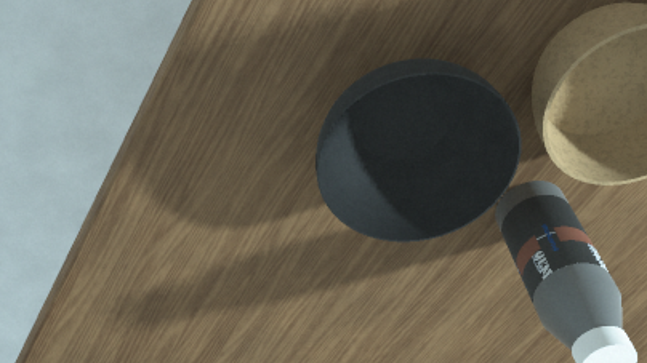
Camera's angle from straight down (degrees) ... 37 degrees
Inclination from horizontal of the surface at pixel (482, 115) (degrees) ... 52 degrees
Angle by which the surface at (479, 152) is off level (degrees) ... 57 degrees
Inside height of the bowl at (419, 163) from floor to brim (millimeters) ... 46 millimeters
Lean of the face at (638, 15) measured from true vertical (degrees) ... 5 degrees
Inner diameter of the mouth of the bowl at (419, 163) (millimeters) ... 108 millimeters
